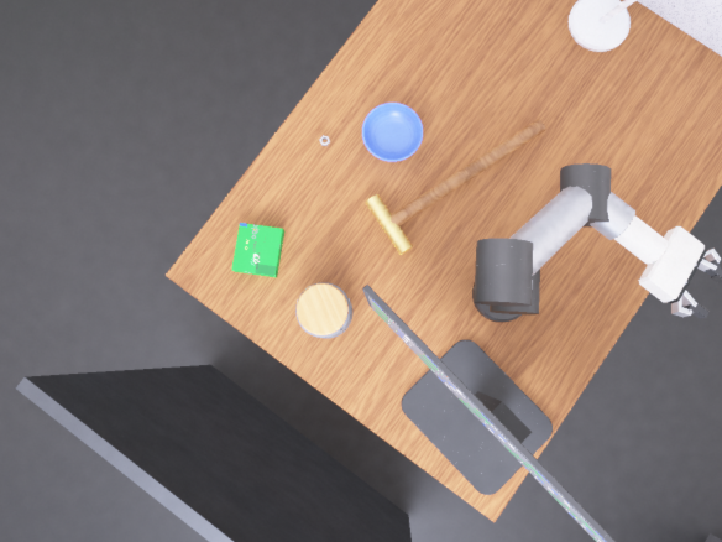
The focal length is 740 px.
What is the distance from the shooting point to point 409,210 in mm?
1277

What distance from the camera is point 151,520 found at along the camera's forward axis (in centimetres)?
217.7

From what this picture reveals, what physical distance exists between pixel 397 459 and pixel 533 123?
3.964 feet

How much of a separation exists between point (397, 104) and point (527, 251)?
473 millimetres

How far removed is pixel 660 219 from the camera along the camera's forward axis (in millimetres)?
1285

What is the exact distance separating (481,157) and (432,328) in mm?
310

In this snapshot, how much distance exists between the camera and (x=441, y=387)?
1.258m

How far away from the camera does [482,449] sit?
1.244 meters

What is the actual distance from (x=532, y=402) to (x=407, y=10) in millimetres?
736

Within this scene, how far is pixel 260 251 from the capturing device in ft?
4.188

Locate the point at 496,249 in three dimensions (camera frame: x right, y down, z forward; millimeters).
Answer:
(172, -27, 933)

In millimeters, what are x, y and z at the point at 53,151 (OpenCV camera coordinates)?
(-951, -370, 2308)

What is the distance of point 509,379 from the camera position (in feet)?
4.118

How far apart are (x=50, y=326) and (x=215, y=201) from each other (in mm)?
613

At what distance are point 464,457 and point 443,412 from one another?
0.080 meters

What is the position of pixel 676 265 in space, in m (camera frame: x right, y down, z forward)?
(0.463, -0.008, 1.073)

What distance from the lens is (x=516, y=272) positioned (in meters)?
0.926

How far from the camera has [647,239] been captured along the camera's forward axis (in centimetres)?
106.5
